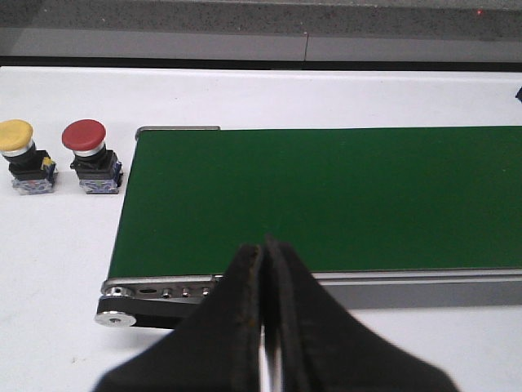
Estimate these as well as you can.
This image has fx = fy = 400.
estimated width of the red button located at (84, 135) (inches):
1.5
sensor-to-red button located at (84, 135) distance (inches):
14.4
